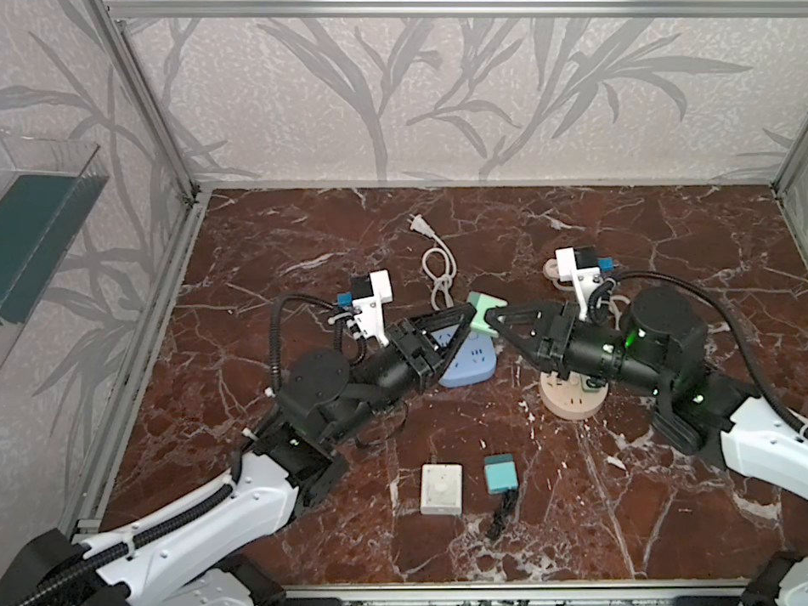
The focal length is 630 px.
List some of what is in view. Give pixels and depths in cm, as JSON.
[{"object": "white charger adapter", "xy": [441, 488], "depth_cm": 84.0}, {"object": "teal charger adapter", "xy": [500, 470], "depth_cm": 86.6}, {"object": "black coiled small cable", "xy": [510, 497], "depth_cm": 84.2}]
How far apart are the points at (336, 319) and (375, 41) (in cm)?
54.2
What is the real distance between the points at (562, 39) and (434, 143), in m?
0.31
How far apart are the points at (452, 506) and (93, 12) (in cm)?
89.4
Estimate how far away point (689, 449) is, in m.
0.59
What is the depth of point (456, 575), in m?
0.80
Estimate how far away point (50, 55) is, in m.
0.88
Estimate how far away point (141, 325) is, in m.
1.09
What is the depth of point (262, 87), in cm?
110.8
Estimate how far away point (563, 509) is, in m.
0.85
